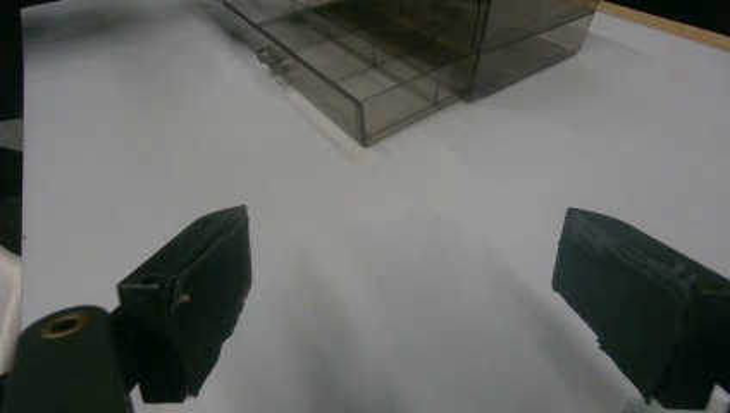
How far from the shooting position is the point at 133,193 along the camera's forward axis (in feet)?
0.695

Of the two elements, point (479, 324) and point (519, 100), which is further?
point (519, 100)

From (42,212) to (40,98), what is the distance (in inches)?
5.62

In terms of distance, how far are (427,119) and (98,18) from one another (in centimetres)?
39.3

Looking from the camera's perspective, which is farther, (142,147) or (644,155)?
(142,147)

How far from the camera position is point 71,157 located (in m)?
0.237

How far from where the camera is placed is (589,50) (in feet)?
1.029

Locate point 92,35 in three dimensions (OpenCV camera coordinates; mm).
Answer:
(-272, -173, 372)

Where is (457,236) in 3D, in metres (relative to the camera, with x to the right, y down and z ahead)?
(0.046, 0.014, 0.183)

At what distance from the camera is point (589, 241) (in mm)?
81

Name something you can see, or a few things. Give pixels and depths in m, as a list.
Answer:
- drawer [362,85]: 0.285 m

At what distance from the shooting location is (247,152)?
23.4 centimetres

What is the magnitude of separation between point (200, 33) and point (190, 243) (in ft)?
1.192

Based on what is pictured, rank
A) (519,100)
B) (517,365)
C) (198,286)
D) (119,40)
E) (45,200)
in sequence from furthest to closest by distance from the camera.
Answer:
(119,40) → (519,100) → (45,200) → (517,365) → (198,286)

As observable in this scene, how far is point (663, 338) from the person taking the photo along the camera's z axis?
6.4 centimetres

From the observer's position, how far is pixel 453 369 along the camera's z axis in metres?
0.140

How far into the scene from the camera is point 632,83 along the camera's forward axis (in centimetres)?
27.6

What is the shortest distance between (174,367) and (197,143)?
205 mm
